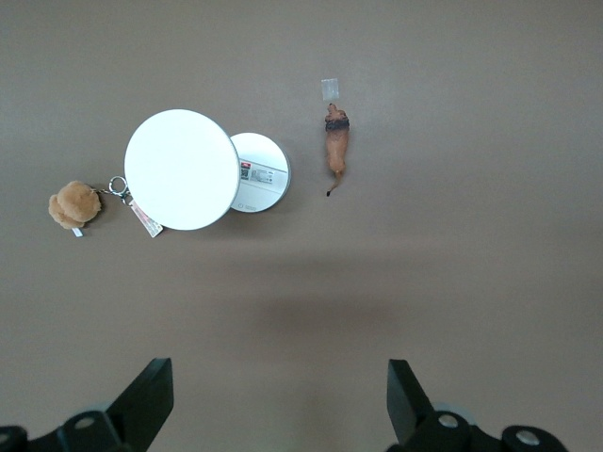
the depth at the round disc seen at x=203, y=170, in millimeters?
355 mm
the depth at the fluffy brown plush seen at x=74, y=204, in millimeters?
564 mm
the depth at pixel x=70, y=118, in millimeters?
582 mm
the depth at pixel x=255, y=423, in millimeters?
648 mm
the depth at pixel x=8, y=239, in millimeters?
623 mm
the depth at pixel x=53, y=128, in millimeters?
587 mm
